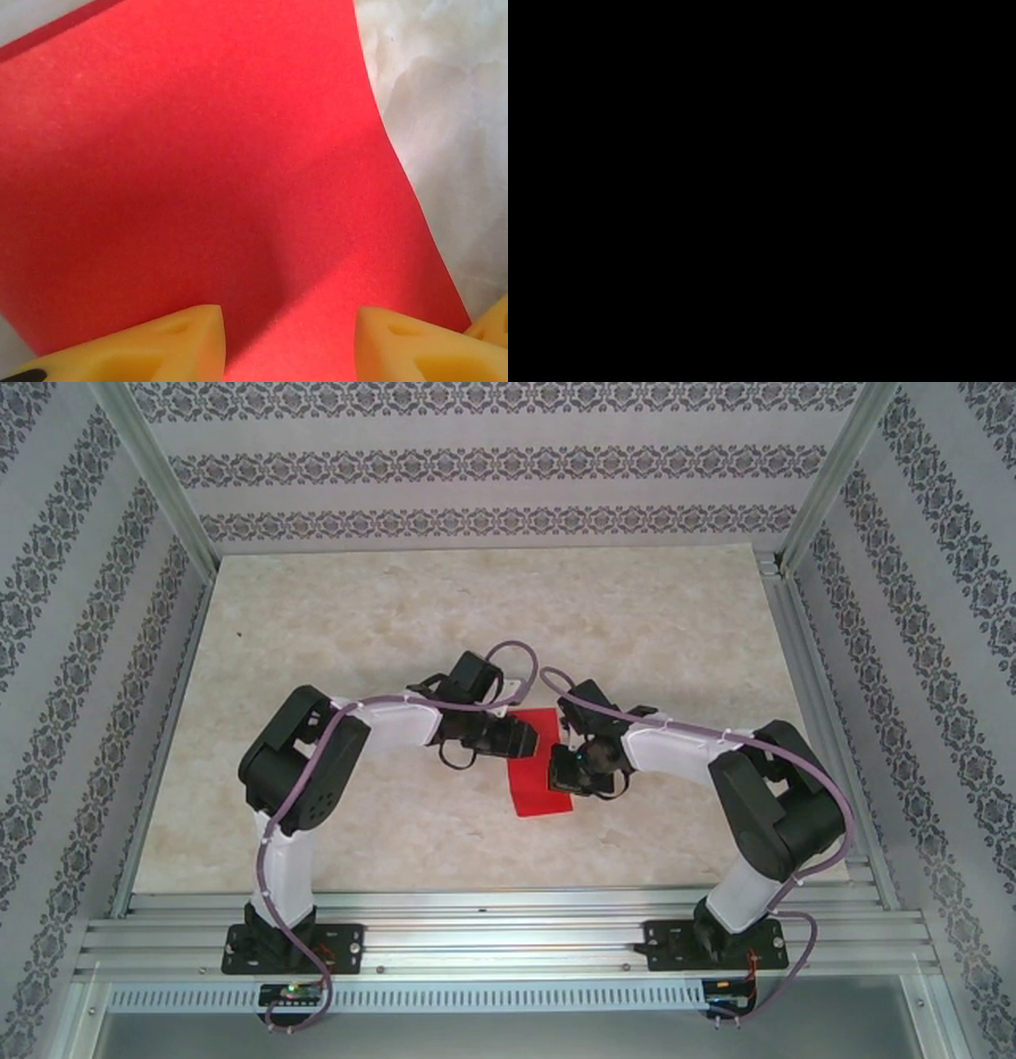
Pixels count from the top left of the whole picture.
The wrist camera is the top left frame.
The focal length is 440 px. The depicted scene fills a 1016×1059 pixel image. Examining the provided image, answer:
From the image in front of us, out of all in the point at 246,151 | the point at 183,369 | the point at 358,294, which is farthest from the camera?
the point at 358,294

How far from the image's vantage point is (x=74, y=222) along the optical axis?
0.081 metres

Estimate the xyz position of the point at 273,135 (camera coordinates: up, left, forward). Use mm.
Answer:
(13, -5, 101)

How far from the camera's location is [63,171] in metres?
0.079

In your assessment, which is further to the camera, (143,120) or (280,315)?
(280,315)

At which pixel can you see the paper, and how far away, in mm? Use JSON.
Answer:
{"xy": [181, 175], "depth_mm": 90}

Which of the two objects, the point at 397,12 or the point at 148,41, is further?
the point at 397,12

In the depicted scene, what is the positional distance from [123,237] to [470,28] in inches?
5.00

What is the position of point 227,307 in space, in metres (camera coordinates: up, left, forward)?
(-0.026, 0.006, 0.099)

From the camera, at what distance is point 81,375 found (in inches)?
2.64

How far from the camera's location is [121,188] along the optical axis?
8.4 cm

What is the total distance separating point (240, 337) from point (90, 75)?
0.064m

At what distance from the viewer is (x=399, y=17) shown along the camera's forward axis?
121 millimetres

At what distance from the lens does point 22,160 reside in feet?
0.247

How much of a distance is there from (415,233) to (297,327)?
0.049 m

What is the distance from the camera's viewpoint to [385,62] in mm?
119

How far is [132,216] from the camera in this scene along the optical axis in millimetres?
86

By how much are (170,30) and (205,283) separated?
5.2 centimetres
